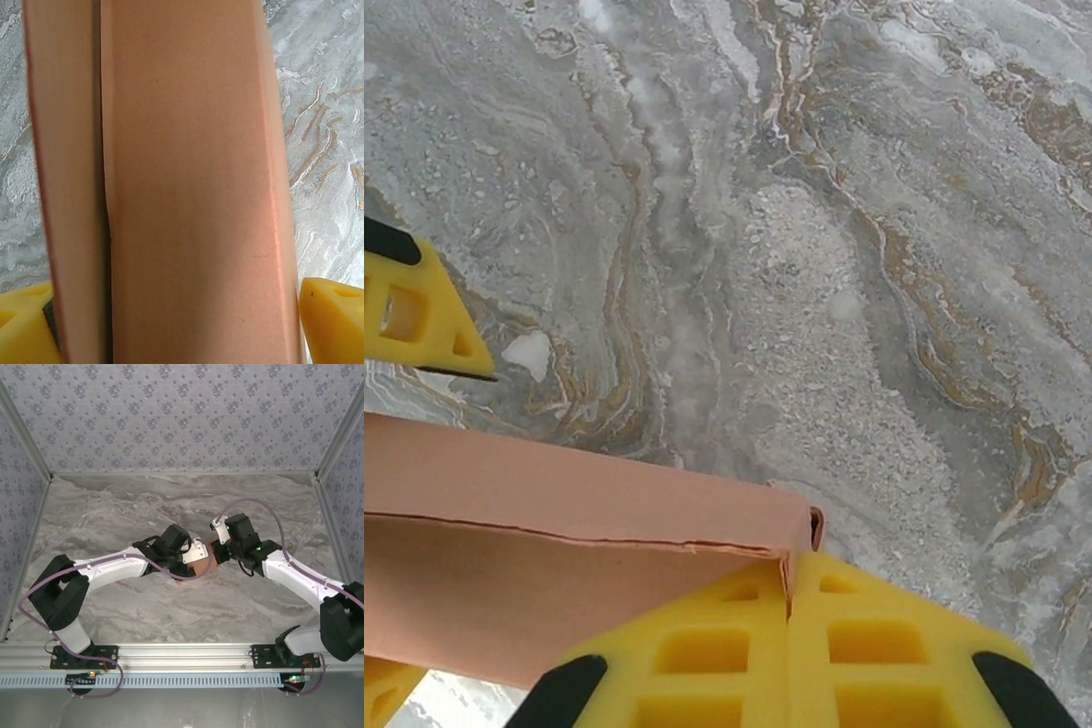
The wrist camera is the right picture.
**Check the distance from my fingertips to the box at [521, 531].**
About 41 mm.

